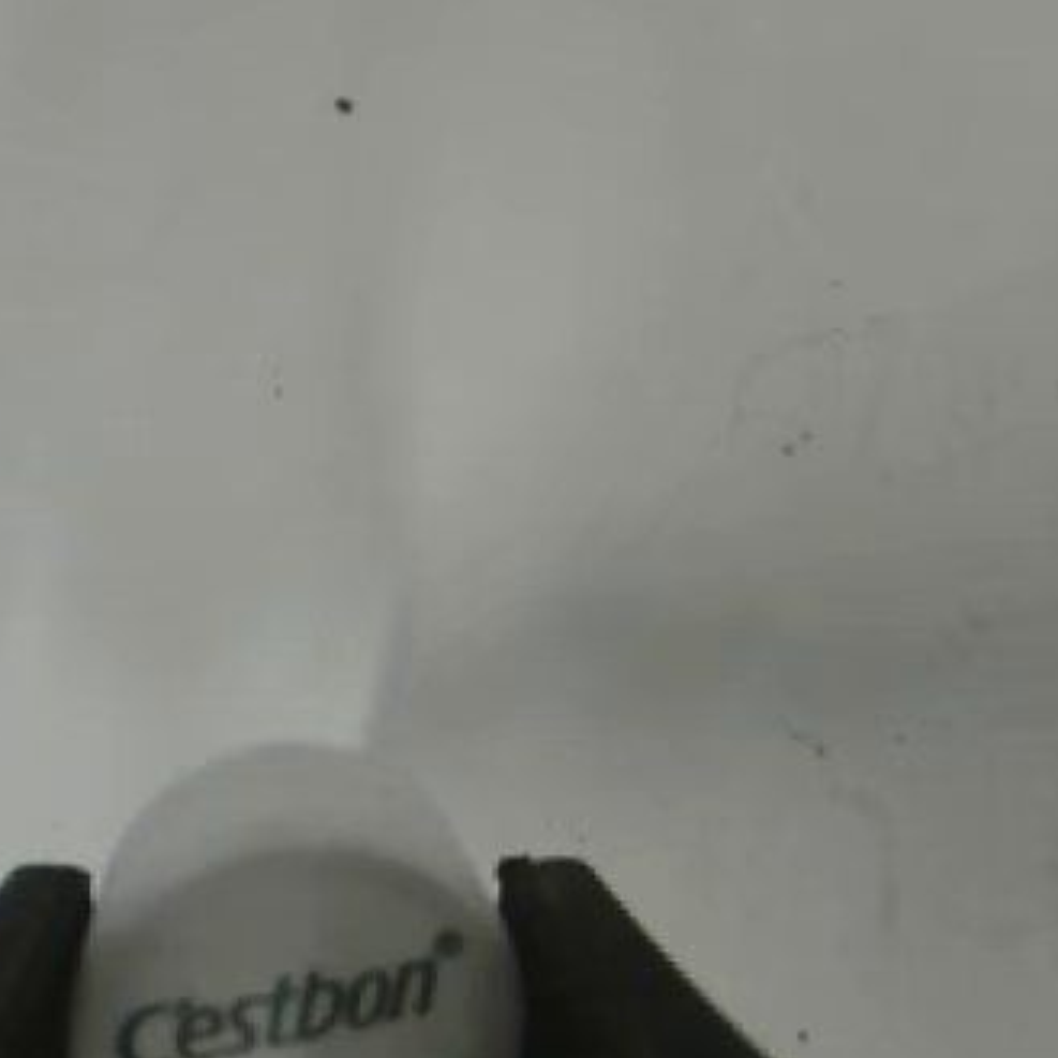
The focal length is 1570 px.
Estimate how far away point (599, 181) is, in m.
0.14
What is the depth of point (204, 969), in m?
0.10
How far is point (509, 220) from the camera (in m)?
0.14
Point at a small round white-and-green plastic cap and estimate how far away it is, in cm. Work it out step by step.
Pixel: (297, 1037)
Edge pixels: (86, 961), (518, 1033)
Size in the image = sqrt((518 - 86)^2 + (1033 - 961)^2) = 438 px
Physical size ≈ 2.8 cm
Depth = focal length * physical size / size in the image = 1570 * 2.8 / 438 = 10.0 cm
